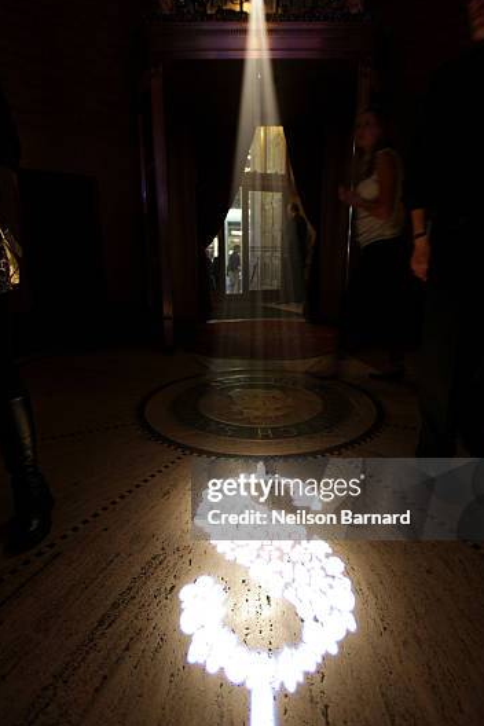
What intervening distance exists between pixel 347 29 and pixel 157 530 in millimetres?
3366

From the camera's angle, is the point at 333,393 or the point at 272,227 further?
the point at 272,227

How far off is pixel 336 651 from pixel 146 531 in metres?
0.60

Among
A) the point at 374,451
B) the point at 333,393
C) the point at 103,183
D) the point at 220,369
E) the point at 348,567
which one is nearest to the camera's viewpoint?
the point at 348,567

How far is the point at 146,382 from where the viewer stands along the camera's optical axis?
2590 mm

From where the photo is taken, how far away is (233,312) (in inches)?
206

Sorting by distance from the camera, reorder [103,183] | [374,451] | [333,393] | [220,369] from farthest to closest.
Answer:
[103,183], [220,369], [333,393], [374,451]

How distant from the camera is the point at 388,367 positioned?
8.79 feet

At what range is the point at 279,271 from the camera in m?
6.52

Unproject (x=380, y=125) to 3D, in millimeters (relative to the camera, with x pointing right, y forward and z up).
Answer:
(722, 2194, 1237)

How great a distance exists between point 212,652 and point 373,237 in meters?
2.14

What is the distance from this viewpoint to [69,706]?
2.47ft

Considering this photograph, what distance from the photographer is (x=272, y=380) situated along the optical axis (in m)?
2.60

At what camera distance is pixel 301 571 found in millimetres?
1065

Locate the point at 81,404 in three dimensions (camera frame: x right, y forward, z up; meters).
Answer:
(-0.82, 2.23, -0.21)

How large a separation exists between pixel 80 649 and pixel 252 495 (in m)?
0.66

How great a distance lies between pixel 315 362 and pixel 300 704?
2356 mm

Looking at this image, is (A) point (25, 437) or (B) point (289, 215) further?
(B) point (289, 215)

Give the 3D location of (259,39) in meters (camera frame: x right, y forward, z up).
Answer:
(0.12, 2.92, 2.23)

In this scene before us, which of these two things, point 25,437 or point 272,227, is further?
point 272,227

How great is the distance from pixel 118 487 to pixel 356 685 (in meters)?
0.93

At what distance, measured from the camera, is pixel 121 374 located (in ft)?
9.07

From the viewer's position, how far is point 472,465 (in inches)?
59.8
